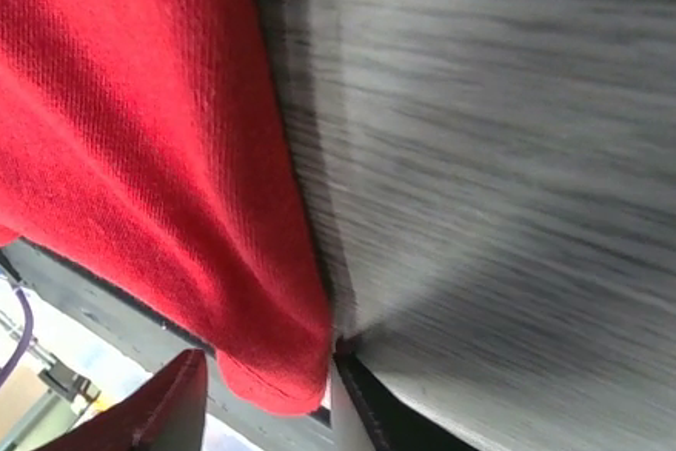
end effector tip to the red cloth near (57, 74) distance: 8.0cm
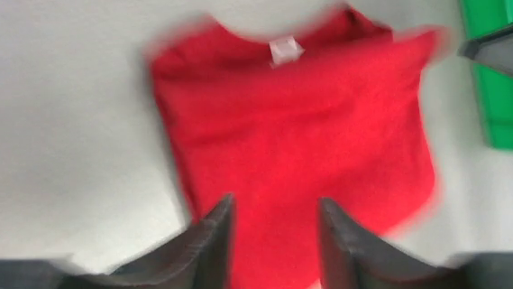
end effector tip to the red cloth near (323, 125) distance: 15.8cm
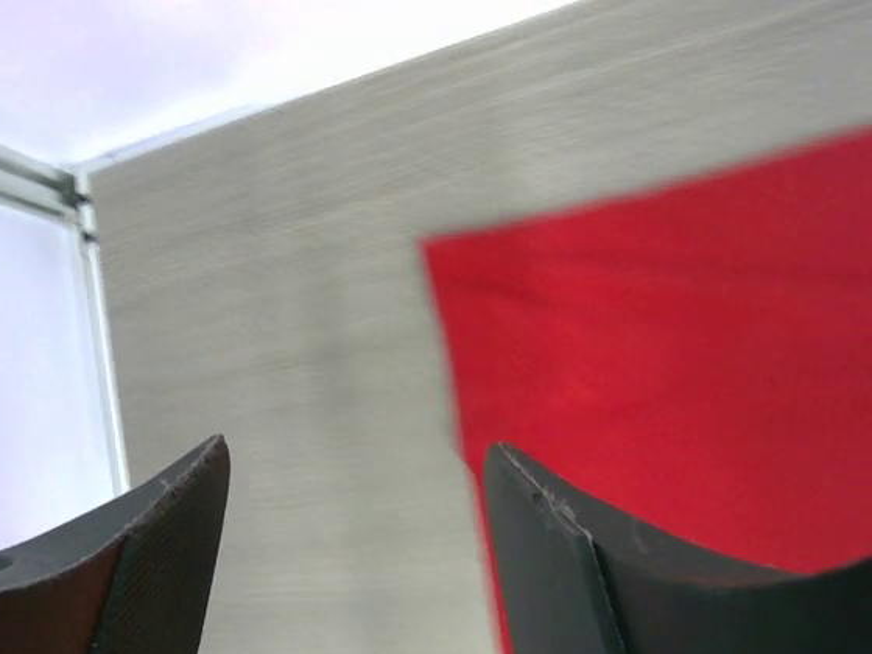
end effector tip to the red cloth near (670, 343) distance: 22.5cm
